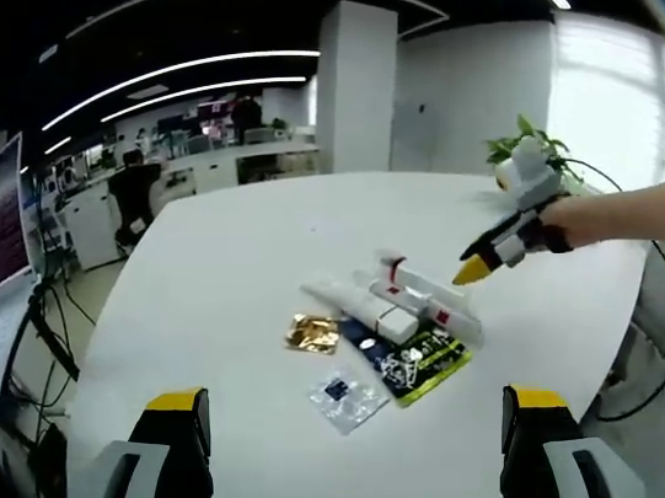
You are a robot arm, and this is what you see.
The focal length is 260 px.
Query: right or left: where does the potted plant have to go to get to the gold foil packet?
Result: left
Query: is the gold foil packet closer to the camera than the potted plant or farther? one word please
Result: closer
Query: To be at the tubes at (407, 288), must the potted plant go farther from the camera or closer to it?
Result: closer
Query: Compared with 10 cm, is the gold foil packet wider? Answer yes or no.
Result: no
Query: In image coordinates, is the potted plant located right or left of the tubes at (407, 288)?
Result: right
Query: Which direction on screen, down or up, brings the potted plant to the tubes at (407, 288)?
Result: down
